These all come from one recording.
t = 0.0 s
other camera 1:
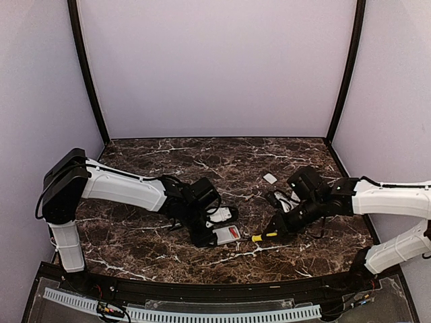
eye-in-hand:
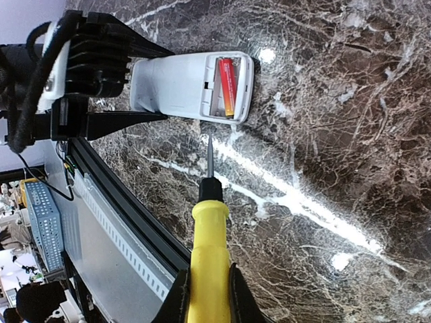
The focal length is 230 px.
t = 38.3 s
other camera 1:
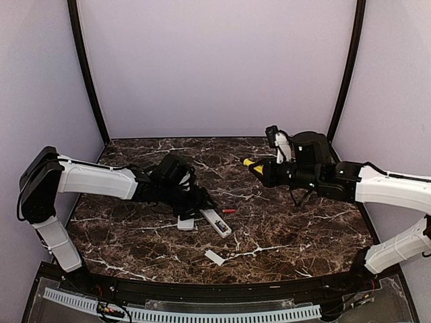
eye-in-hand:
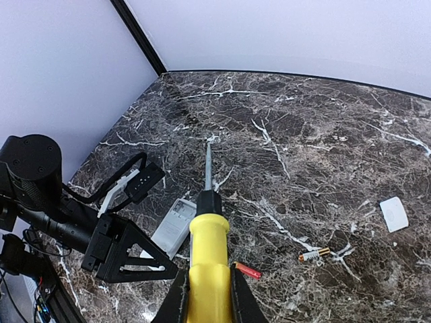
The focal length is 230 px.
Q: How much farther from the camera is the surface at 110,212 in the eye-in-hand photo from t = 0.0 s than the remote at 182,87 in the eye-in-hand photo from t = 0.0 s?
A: ~6.1 inches
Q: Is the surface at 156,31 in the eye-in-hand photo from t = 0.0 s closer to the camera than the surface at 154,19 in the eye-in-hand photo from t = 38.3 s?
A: yes
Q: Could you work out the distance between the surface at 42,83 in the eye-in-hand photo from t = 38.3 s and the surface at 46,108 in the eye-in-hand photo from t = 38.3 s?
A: ~3.1 inches
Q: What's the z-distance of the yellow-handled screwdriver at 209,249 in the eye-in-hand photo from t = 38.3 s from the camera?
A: ~3.5 inches
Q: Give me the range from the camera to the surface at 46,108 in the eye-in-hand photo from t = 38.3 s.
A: ~22.1 inches
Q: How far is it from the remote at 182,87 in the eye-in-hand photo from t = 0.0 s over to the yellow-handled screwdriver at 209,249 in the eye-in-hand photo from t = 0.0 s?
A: ~5.2 inches
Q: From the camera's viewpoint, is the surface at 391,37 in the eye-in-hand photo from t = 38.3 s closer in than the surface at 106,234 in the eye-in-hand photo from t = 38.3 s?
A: no
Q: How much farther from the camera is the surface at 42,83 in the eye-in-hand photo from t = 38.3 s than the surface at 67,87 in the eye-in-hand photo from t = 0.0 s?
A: 17.4 inches
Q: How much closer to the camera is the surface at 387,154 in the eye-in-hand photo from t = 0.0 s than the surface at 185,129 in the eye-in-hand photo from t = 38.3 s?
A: 17.0 inches
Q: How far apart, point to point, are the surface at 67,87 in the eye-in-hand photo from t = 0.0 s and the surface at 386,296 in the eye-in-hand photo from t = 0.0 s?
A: ~9.2 inches
